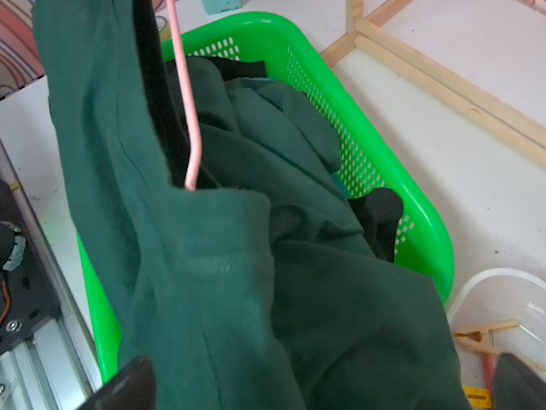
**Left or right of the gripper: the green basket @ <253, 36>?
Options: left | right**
left

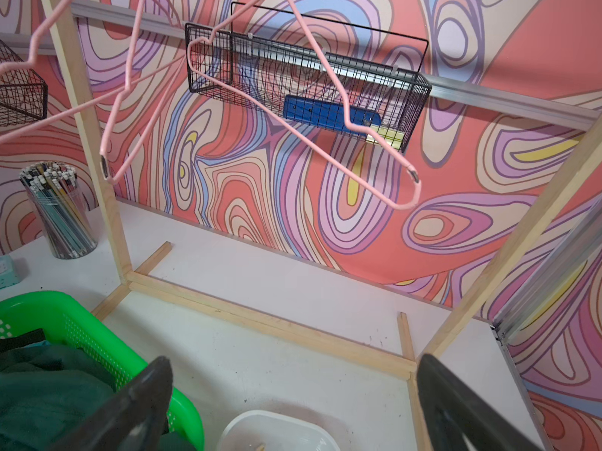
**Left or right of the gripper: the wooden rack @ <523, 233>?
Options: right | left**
right

